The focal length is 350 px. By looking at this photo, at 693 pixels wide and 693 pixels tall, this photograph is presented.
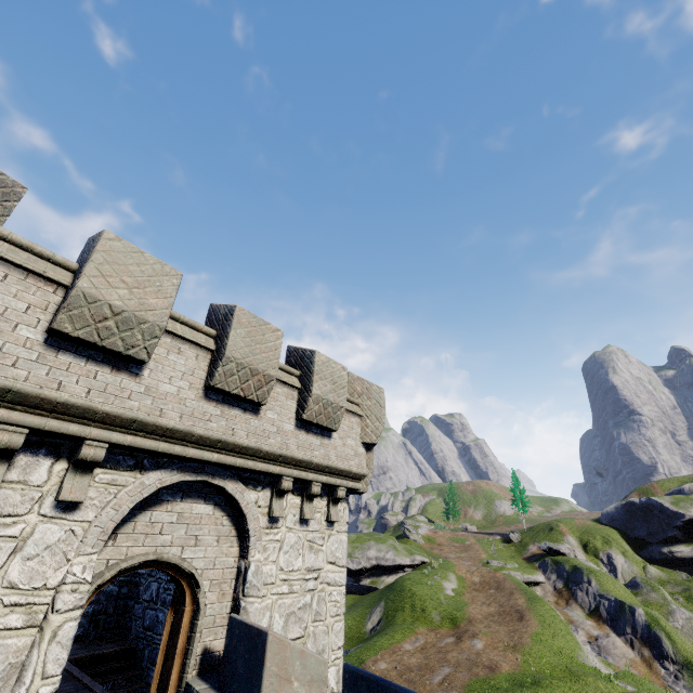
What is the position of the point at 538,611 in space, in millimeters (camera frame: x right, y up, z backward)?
(18773, -25859, -33844)

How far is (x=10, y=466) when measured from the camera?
4734 mm

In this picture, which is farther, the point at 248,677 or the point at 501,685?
the point at 501,685

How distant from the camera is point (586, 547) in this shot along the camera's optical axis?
5331cm

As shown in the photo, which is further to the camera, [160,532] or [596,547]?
[596,547]

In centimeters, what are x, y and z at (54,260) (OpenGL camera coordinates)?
(-453, 134, -538)

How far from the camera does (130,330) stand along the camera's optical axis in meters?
5.57

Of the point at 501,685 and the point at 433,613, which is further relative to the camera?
the point at 433,613

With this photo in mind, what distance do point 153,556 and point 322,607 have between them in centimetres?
442

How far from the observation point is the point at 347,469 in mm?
9453

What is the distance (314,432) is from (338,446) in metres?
1.00

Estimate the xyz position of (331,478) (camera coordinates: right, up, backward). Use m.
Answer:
(-0.39, -3.48, -9.16)

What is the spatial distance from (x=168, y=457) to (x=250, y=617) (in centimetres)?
349

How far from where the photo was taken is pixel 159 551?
6223 millimetres

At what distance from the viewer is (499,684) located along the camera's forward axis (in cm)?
2395

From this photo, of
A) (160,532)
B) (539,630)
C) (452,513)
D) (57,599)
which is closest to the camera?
(57,599)

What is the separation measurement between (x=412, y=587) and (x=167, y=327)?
146ft

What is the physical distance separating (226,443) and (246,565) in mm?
2569

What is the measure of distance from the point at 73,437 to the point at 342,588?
290 inches

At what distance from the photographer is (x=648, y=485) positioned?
63156mm

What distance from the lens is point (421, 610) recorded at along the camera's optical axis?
119ft

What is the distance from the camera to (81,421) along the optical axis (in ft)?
17.0

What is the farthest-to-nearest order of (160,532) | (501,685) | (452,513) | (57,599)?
(452,513), (501,685), (160,532), (57,599)
